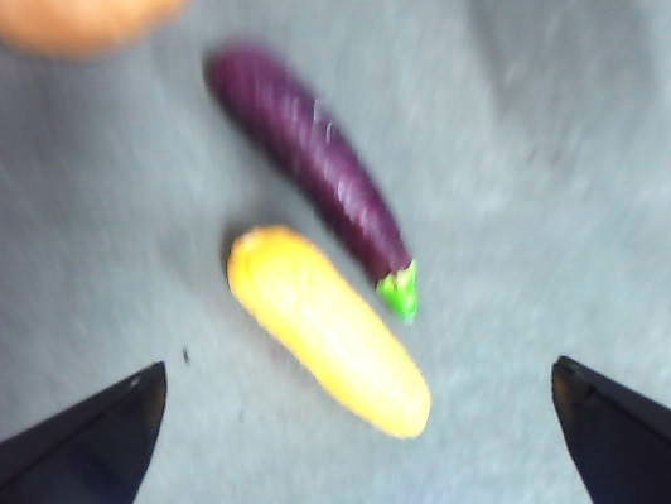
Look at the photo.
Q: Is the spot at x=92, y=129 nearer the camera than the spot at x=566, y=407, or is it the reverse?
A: spot at x=566, y=407
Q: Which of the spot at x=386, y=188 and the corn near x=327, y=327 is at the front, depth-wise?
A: corn near x=327, y=327
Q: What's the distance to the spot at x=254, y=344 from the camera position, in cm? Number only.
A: 28.5
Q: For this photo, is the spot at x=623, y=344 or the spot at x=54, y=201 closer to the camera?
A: spot at x=54, y=201
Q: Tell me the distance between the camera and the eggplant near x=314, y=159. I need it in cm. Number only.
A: 28.5
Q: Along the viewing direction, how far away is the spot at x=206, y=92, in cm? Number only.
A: 30.1
